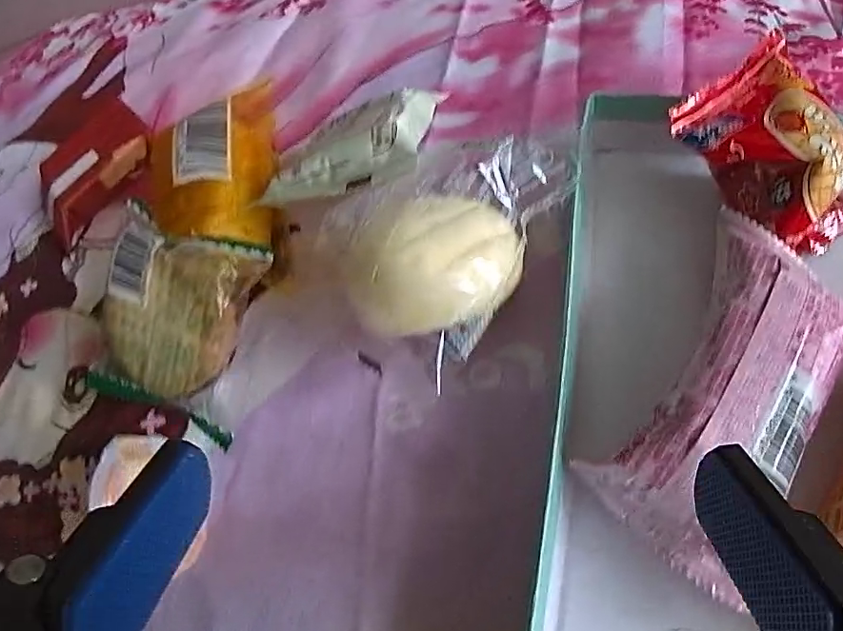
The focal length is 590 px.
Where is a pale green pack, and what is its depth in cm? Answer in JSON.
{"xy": [351, 155], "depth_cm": 19.1}
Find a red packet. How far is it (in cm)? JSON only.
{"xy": [772, 163], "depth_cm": 17.4}
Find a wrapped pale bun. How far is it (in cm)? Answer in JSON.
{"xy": [429, 264], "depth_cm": 16.5}
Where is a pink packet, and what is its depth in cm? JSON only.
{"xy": [751, 364], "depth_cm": 13.7}
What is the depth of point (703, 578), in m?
0.129
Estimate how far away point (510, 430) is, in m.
0.180
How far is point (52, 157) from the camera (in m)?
0.255
